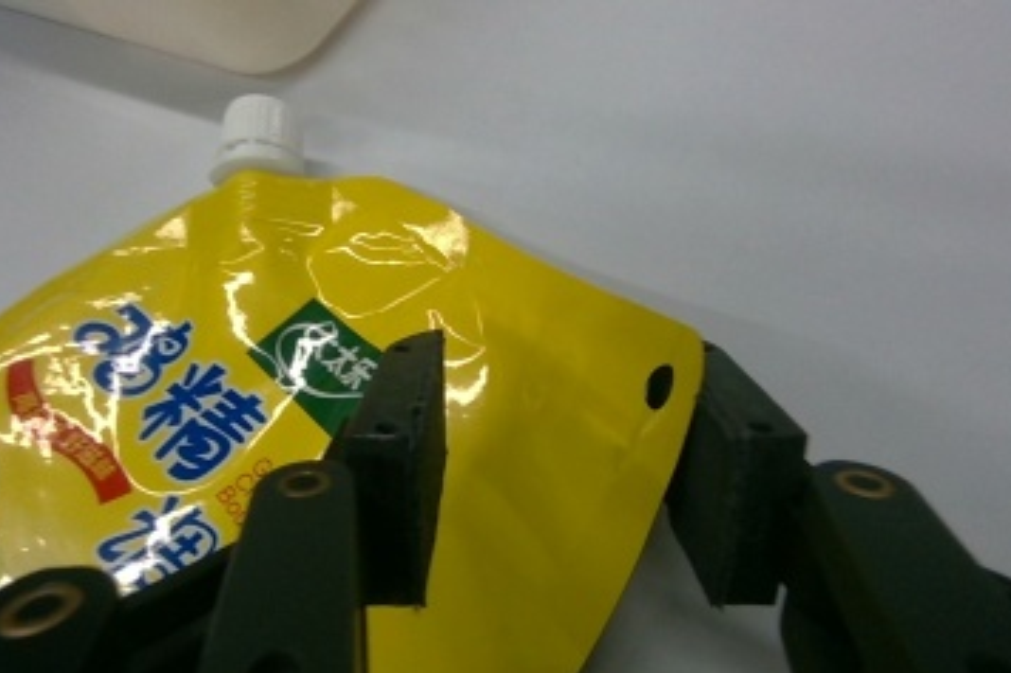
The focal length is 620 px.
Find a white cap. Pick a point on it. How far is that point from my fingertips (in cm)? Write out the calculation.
Where the fingertips would meet: pixel (544, 387), depth ≈ 11.2 cm
White cap: pixel (259, 132), depth ≈ 14.7 cm
Forward = object depth - fingertip depth = 14.7 - 11.2 = 3.5 cm
Right of the fingertips ≈ -6.5 cm
Down from the fingertips ≈ -5.9 cm
Total distance = √(forward² + right² + down²) = √(3.5² + (-6.5)² + (-5.9)²) = 9.5 cm
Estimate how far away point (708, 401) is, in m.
0.08
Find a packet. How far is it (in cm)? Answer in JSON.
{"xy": [168, 376], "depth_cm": 12.9}
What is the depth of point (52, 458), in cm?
12.0
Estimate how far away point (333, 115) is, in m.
0.18
